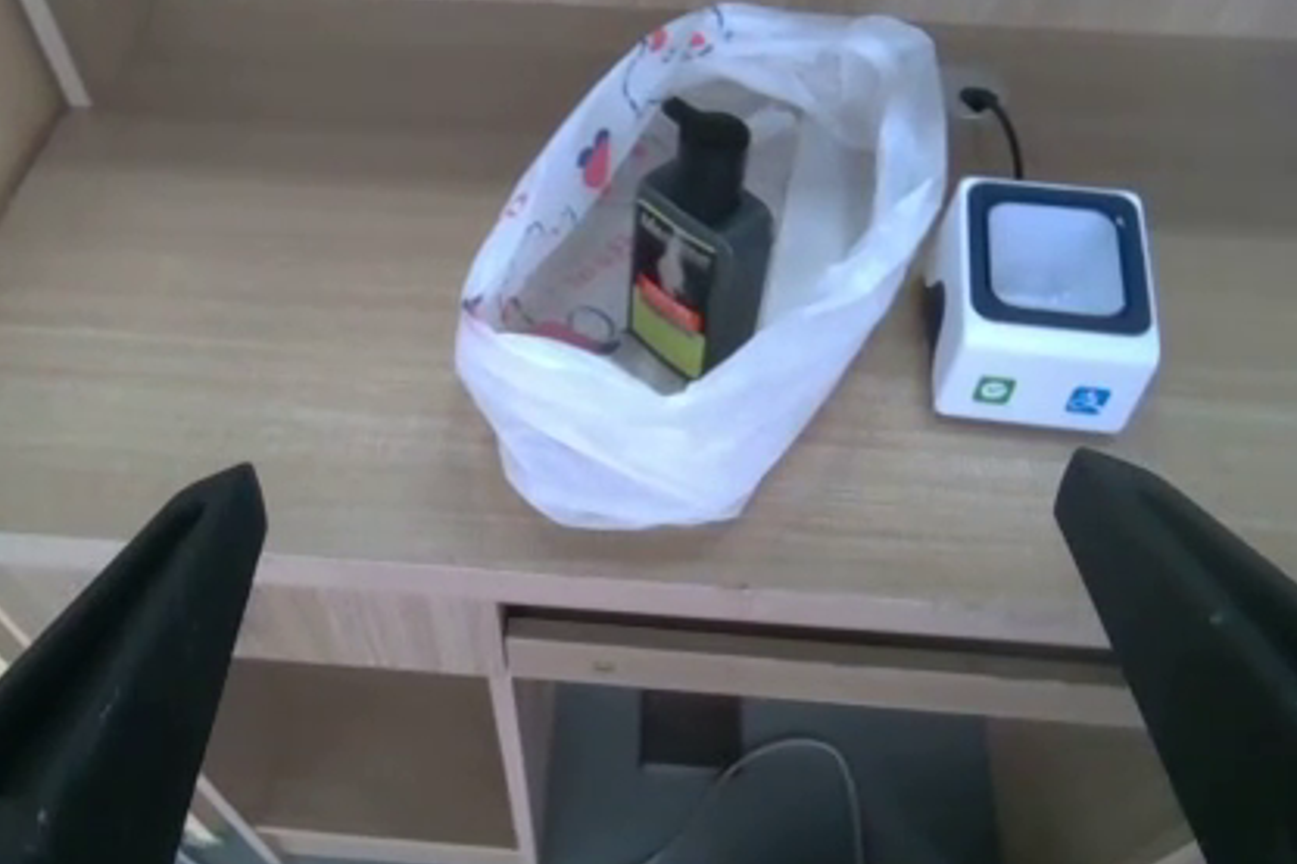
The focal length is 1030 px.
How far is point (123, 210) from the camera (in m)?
0.599
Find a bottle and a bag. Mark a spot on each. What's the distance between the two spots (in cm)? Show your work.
Bottle: at (703, 235), depth ≈ 45.3 cm
Bag: at (628, 456), depth ≈ 42.6 cm
Offset in the image plane ≈ 10.6 cm
Depth offset = 45.3 - 42.6 = 2.7 cm
Straight-line distance = √(offset in the image plane² + depth offset²) = √(10.6² + 2.7²) = 10.9 cm
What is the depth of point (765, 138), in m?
0.617
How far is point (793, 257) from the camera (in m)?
0.565
